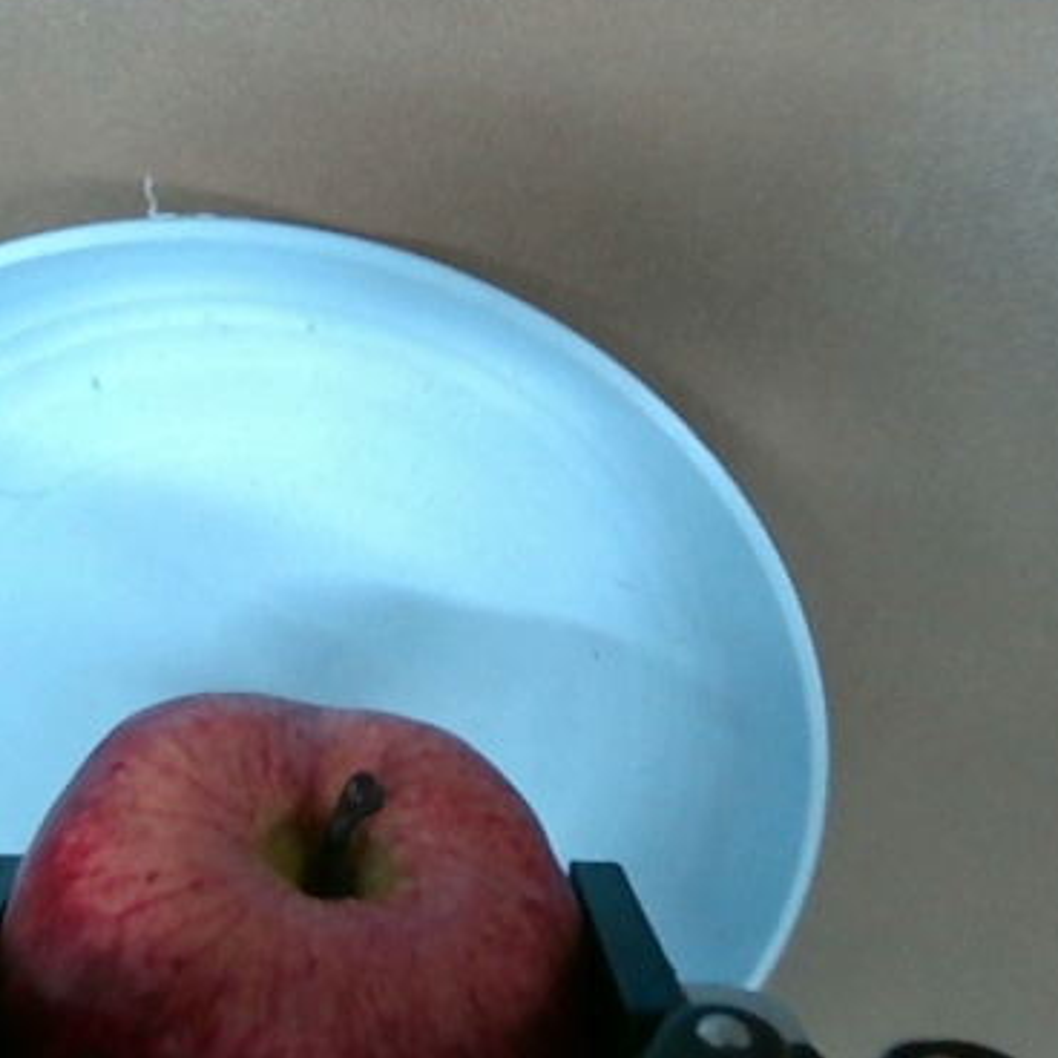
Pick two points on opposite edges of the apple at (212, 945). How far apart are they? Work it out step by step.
True span ~ 6.6 cm
Edge pixels: (1, 945), (582, 945)
Apparent span = 582 - 1 = 581 px
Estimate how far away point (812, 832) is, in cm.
18.9
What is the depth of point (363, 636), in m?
0.201
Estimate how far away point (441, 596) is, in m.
0.197
